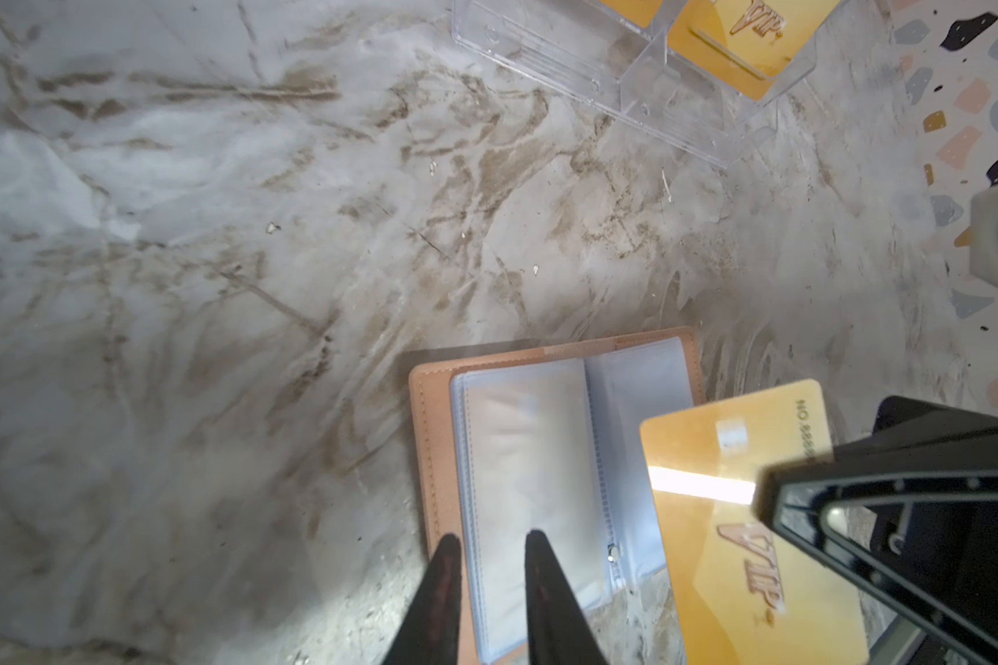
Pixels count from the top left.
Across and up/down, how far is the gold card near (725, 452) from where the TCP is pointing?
70 mm to the right and 5 mm up should do it.
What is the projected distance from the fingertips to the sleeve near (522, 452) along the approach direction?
50 mm ahead.
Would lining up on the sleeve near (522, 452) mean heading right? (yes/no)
Yes
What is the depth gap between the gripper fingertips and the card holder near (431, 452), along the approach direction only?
Approximately 40 mm.
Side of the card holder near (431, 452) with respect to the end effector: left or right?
From what I can see, left.
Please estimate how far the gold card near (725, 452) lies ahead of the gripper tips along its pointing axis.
I'd say 27 mm.
